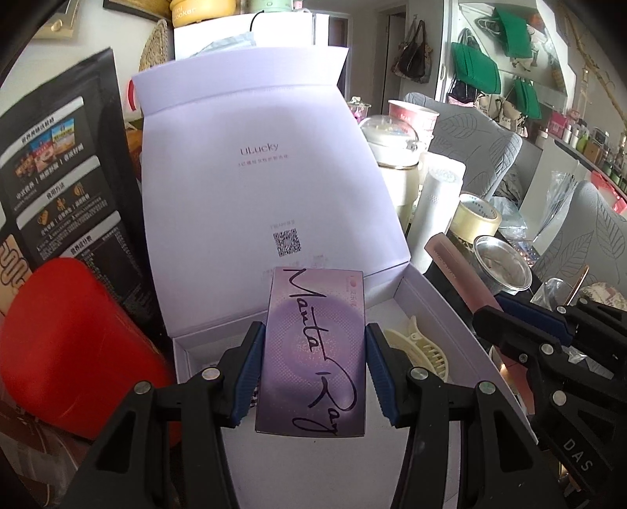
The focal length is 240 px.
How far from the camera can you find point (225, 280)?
0.559 feet

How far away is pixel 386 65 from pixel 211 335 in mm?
3129

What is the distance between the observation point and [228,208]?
0.178m

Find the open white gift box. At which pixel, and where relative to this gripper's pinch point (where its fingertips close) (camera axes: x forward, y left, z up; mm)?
[442,309], offset (58, -115, -4)

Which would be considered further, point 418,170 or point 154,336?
point 418,170

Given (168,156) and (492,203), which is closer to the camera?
(168,156)

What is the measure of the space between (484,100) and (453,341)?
2.100m

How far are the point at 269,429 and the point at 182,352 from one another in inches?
4.31

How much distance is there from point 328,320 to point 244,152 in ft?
0.524

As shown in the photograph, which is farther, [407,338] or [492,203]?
[492,203]

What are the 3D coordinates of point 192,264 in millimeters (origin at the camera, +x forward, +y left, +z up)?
(166, 90, 1)

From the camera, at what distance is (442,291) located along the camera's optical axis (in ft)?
0.878

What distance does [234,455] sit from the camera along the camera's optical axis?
13.9 cm

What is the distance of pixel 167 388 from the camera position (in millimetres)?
69

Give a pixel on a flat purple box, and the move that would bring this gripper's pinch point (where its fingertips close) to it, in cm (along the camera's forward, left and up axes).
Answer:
(315, 352), offset (-2.4, -0.2, -0.6)

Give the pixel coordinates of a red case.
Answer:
(67, 345)

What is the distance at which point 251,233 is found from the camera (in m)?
0.180

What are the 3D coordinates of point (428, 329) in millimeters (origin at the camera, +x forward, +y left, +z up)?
(207, -112, -61)

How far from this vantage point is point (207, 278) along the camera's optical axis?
0.167 metres

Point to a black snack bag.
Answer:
(59, 176)

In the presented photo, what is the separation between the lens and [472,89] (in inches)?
43.20
